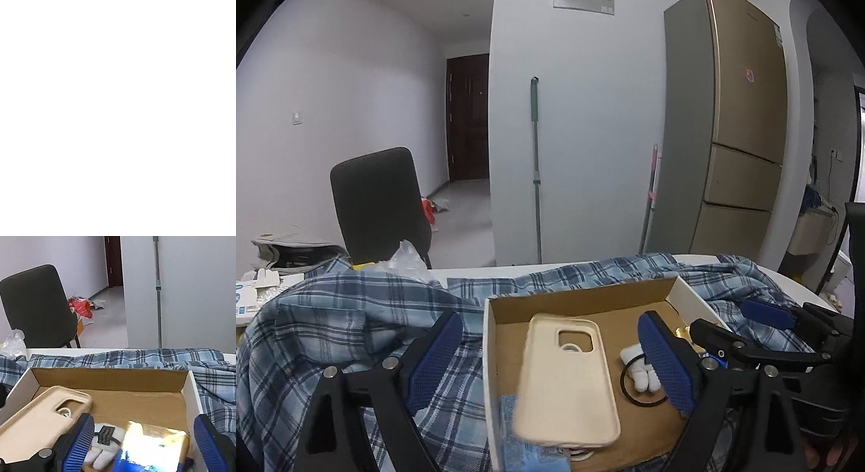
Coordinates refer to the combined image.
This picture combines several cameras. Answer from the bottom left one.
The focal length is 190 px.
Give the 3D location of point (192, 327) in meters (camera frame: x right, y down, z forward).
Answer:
(0.523, -0.196, 1.224)

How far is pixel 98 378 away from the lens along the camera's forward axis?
0.837ft

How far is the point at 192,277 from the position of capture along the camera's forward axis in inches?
41.49

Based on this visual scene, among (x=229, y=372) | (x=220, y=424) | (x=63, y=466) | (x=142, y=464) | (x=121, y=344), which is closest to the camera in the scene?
(x=63, y=466)

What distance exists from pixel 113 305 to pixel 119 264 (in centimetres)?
135.0

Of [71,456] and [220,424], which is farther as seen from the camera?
[220,424]

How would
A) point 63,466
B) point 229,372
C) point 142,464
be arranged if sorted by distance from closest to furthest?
point 63,466
point 142,464
point 229,372

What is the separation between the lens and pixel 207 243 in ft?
2.950

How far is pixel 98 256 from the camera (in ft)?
11.222

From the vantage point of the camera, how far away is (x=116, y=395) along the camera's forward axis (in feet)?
0.830

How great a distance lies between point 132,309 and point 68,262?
1.895 metres

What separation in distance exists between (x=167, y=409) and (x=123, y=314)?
2.504m

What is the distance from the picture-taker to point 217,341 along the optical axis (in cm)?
120.5

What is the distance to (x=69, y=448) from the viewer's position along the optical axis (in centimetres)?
7.9

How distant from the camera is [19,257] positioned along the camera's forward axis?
5.458ft

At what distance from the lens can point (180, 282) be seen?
109.5 cm

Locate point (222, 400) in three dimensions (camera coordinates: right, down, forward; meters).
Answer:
(0.145, 0.063, 0.223)

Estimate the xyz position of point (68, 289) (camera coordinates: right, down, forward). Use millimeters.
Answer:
(-789, -1007, 2703)

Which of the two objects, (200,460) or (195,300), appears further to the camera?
(195,300)

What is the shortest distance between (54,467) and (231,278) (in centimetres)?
128.1

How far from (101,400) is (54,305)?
2.855 ft

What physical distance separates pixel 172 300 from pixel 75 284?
2155 millimetres
